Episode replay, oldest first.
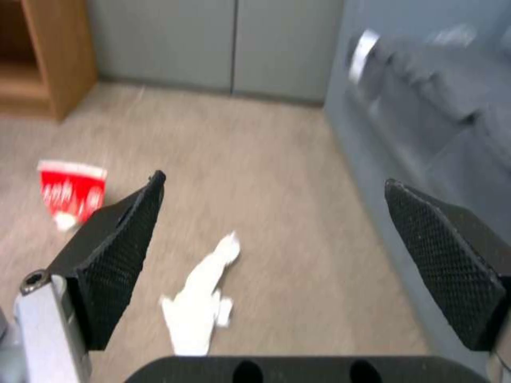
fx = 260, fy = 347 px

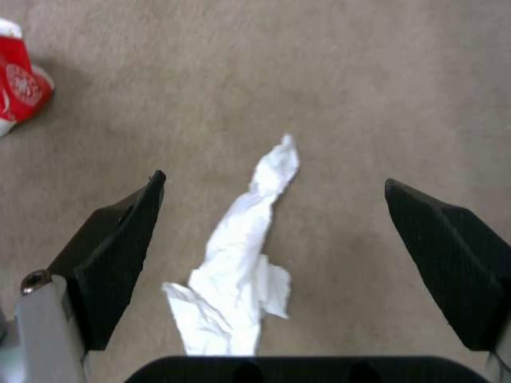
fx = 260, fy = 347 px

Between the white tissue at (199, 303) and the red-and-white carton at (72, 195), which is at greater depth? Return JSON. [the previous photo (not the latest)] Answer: {"estimate": "red-and-white carton"}
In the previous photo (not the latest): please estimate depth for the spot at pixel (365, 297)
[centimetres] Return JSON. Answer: {"estimate_cm": 46.5}
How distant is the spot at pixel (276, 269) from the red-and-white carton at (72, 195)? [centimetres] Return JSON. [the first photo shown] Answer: {"estimate_cm": 41.6}
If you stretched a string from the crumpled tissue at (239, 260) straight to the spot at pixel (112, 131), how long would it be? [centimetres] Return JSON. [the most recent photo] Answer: {"estimate_cm": 18.8}
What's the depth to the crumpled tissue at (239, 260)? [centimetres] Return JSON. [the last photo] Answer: {"estimate_cm": 23.7}
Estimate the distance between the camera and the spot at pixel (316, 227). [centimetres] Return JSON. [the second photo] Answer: {"estimate_cm": 26.4}
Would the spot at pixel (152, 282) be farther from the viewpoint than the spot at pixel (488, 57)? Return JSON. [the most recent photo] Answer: {"estimate": false}
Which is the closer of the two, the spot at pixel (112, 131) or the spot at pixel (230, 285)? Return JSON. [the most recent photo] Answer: {"estimate": "spot at pixel (230, 285)"}
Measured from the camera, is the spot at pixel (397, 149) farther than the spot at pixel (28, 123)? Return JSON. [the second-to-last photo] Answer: {"estimate": false}
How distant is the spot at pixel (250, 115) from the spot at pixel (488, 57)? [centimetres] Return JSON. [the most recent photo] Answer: {"estimate_cm": 30.6}
